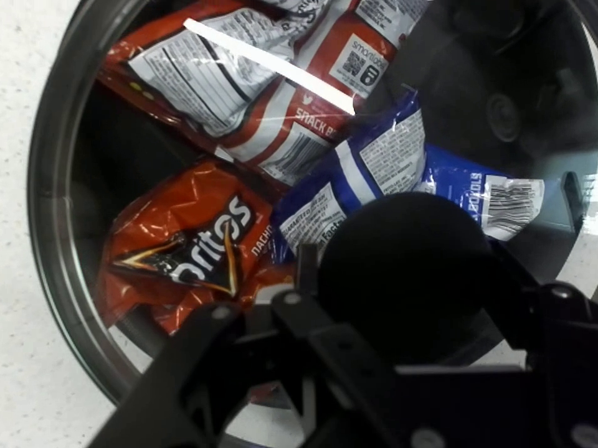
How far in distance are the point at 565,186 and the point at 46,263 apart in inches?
10.22

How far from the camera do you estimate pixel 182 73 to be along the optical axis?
208mm

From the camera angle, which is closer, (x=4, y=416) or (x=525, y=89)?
(x=525, y=89)

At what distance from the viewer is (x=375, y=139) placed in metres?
0.23

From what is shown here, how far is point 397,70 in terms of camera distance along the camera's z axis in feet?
0.87

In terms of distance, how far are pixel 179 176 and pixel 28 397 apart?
21.1cm

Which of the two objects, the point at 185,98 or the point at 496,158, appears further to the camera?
the point at 496,158

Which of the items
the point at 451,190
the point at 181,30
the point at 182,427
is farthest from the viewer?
the point at 451,190

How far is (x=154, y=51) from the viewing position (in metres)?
0.20

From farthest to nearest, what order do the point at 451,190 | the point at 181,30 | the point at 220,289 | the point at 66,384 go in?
the point at 66,384 > the point at 451,190 > the point at 220,289 > the point at 181,30

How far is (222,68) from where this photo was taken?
0.21m

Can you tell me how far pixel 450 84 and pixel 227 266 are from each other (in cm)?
17.0

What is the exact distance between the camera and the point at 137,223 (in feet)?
0.79

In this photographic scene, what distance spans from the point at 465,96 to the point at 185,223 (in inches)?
7.10

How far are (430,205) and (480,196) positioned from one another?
4.83 inches

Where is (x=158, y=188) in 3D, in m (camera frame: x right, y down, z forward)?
(-0.076, -0.019, 0.250)

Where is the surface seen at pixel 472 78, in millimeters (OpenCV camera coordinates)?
(104, -87, 267)

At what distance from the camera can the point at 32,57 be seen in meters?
0.26

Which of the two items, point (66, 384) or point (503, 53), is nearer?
point (503, 53)

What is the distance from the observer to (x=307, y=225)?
24.8 cm

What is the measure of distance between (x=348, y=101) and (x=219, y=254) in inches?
4.30

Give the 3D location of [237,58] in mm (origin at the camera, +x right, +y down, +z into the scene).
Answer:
(-28, -76, 209)

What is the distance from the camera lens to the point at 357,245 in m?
0.15
